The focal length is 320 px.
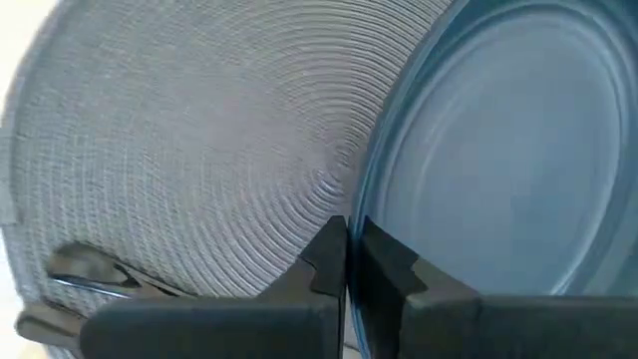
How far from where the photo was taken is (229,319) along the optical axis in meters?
0.034

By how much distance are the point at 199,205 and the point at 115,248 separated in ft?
0.164

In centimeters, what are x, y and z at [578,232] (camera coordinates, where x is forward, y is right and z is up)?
(16.2, 13.3, -2.6)

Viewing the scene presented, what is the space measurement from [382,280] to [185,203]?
14.5 cm

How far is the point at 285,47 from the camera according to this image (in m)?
0.205

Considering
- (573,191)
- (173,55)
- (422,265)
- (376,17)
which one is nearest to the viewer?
(422,265)

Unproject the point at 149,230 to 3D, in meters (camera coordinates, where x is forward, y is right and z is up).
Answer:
(0.181, -0.093, -0.028)

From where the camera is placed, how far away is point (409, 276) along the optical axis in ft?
0.216

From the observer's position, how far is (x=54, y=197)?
0.174 metres

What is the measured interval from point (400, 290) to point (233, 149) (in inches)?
5.96

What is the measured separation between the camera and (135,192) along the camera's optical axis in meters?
0.181

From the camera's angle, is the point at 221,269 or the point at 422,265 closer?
the point at 422,265

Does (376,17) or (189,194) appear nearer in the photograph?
(189,194)

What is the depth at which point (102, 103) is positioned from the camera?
7.15 inches

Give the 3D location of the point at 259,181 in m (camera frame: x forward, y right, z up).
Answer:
(0.194, -0.033, -0.001)

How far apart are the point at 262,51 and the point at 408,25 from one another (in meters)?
0.103

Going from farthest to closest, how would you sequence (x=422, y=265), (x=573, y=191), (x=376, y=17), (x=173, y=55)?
(x=376, y=17) > (x=173, y=55) > (x=573, y=191) > (x=422, y=265)

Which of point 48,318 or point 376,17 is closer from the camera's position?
point 48,318

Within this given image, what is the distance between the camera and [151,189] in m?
0.183

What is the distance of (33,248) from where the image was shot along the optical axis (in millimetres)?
170

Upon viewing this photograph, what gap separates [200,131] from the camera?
0.190 m

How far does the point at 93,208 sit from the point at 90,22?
106 millimetres

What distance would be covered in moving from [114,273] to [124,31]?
5.41 inches
